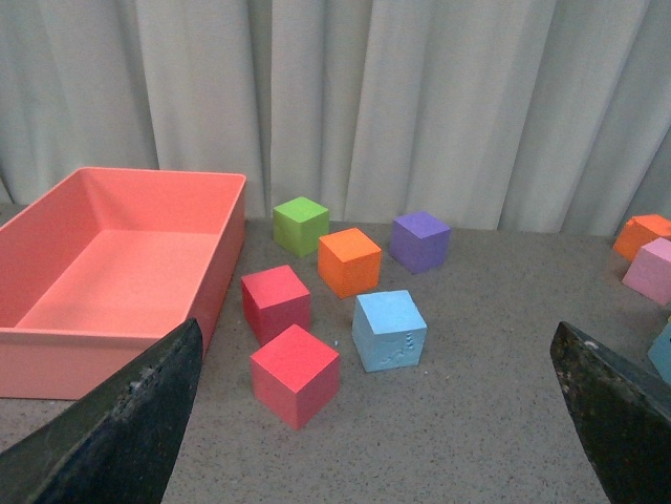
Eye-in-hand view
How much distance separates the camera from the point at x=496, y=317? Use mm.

Approx. 537 millimeters.

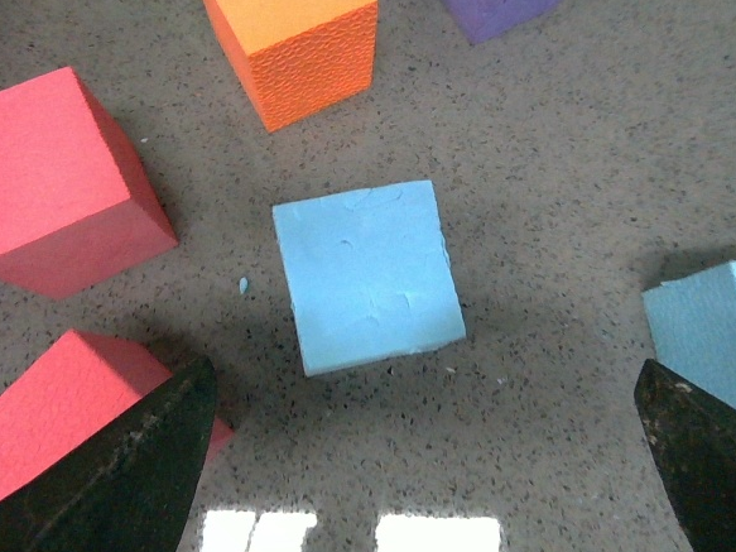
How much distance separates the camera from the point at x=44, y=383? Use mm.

Approx. 162 millimeters.

